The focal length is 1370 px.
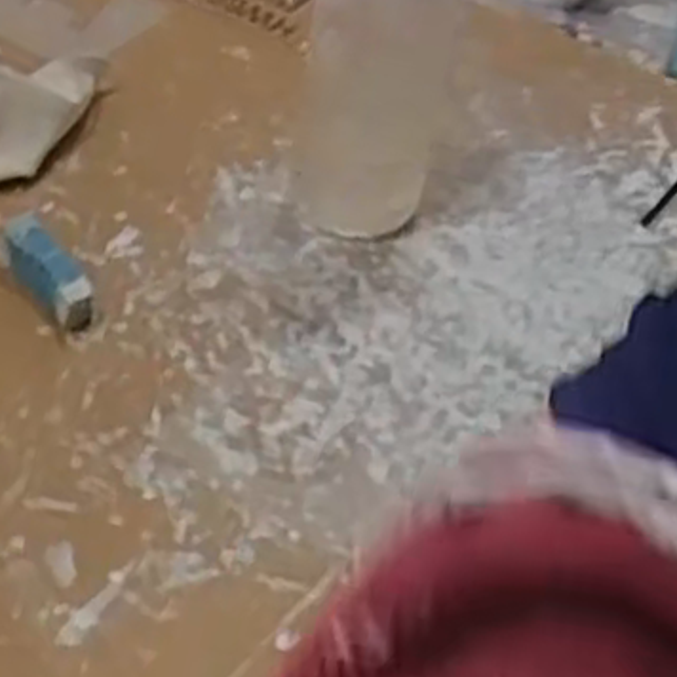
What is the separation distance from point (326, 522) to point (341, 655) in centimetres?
23.3

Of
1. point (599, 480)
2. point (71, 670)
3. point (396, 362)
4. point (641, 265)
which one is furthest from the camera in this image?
point (641, 265)

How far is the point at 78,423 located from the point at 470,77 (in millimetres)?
297

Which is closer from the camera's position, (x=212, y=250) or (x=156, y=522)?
(x=156, y=522)

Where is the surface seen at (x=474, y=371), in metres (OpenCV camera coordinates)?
(0.055, 0.013, 0.570)

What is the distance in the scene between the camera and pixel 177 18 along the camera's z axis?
28.90 inches

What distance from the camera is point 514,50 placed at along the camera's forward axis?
74.6cm

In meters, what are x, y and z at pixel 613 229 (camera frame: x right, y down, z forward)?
(0.127, -0.052, 0.650)

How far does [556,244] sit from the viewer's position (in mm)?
639

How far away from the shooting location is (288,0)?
2.484 feet

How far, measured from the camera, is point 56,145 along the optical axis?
2.052ft

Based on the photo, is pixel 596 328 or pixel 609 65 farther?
pixel 609 65

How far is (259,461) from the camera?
51.6 cm

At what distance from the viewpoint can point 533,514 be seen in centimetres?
26.1

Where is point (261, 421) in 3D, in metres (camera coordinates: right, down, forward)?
(-0.030, 0.032, 0.533)

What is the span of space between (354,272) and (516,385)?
8.7cm

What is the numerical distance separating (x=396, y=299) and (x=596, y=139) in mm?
169

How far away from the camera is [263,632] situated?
463mm

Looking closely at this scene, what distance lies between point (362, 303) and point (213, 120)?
5.66 inches

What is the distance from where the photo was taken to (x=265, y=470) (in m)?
0.514

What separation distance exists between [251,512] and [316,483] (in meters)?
0.028

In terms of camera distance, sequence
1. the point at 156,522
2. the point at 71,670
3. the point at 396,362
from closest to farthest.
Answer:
the point at 71,670
the point at 156,522
the point at 396,362

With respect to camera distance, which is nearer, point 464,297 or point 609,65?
point 464,297
